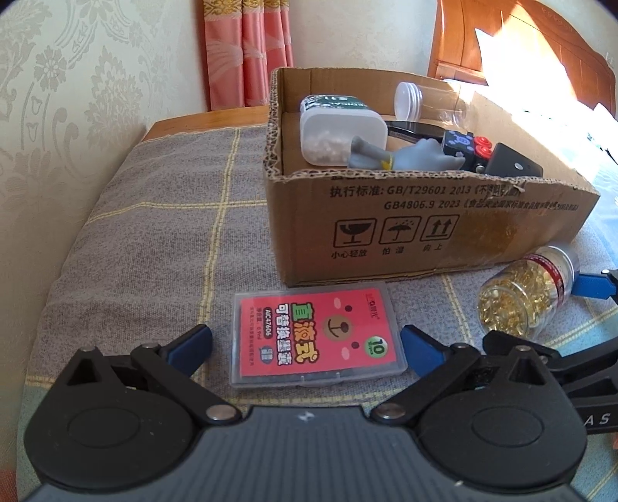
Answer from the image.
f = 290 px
Point (396, 407) is at a depth of 0.061 m.
Judging by eye, the flat red-labelled plastic case at (316, 336) is 0.142 m from the camera.
Measured in 3D, the distance from the flat red-labelled plastic case at (316, 336) to the white pill bottle at (340, 128) is 0.143 m.
Of point (413, 270) and the cardboard box at (425, 228), the one in front from the camera's view is the cardboard box at (425, 228).
